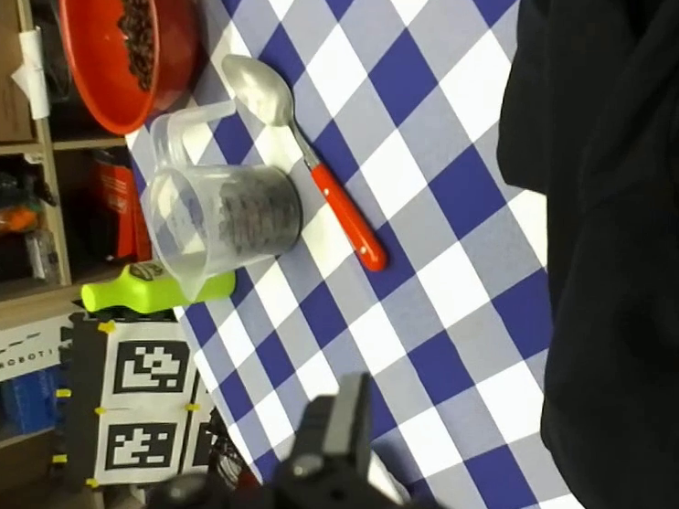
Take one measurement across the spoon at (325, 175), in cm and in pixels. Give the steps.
Real span ≈ 17.8 cm
Edge pixels: (232, 54), (385, 252)
Span in pixels = √((385 − 232)² + (252 − 54)²) = 250 px
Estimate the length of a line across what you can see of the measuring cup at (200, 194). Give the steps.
Real span ≈ 9.3 cm
Edge pixels: (146, 223), (256, 166)
Span in pixels = √((256 − 146)² + (223 − 166)²) = 124 px
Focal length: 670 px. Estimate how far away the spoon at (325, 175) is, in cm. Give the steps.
Distance = focal length × real span ÷ span in pixels = 670 × 17.8 ÷ 250 = 47.7 cm
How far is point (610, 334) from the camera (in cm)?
25.4
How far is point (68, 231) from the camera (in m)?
1.673
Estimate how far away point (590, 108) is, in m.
0.234
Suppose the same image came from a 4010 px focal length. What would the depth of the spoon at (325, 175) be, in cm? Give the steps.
Distance = focal length × real span ÷ span in pixels = 4010 × 17.8 ÷ 250 = 285.5 cm
